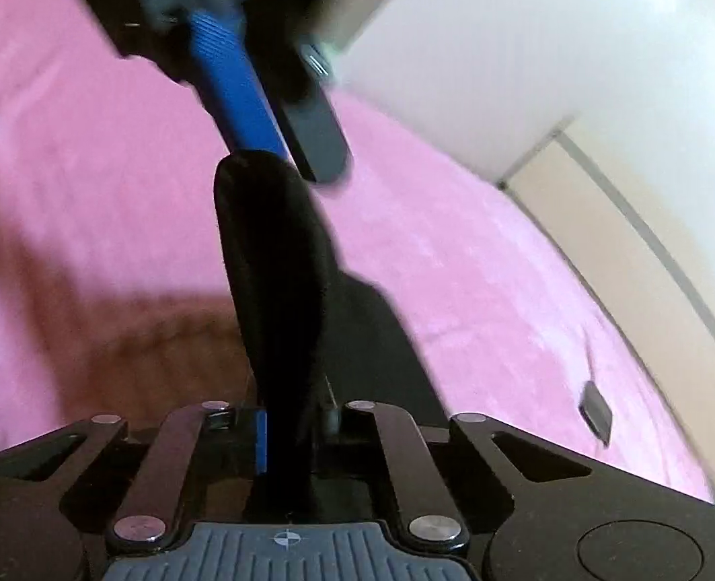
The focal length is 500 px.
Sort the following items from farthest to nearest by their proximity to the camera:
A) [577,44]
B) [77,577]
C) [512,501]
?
[577,44]
[512,501]
[77,577]

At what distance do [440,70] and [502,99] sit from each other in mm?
235

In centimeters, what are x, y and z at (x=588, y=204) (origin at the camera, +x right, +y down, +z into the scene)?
(69.3, -23.8, 136.5)

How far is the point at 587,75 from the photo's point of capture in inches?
46.03

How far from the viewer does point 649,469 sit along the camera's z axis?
1.861 feet

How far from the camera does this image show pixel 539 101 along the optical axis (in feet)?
3.863

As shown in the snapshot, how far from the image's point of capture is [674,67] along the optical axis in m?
1.203

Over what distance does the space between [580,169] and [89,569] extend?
1.556 metres

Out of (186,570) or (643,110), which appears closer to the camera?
(186,570)

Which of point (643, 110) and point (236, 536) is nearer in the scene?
point (236, 536)

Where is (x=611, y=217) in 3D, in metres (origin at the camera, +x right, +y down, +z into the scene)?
(0.754, -0.197, 1.332)

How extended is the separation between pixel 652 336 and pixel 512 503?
4.845 feet

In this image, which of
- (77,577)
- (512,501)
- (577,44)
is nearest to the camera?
(77,577)

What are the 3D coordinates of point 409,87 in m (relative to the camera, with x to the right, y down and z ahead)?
(0.117, -0.408, 0.963)

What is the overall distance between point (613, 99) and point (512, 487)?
1.580 m

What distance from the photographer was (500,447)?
85mm

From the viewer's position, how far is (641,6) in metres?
1.022

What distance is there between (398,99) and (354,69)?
147 mm

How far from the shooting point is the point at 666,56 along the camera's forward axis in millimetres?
1213

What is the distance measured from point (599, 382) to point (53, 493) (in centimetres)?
70.0

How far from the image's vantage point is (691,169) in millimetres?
1216

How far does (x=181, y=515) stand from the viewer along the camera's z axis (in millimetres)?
60

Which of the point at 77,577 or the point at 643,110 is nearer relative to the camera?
the point at 77,577
